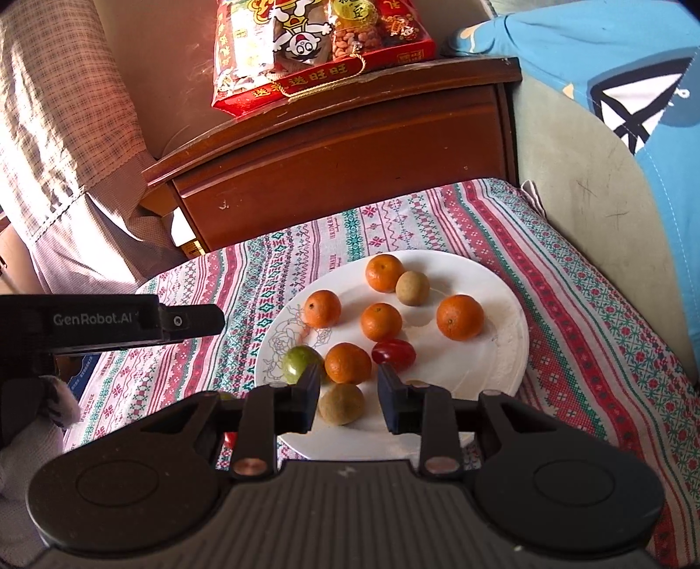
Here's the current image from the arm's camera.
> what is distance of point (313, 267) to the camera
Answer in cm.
Looks like 35 cm.
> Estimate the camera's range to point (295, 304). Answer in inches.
Close to 12 in.
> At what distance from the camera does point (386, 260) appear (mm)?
271 mm or so.
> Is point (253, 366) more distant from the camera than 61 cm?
no
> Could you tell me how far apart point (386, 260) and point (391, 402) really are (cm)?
Looks like 19 cm.
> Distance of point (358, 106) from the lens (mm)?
310 mm.
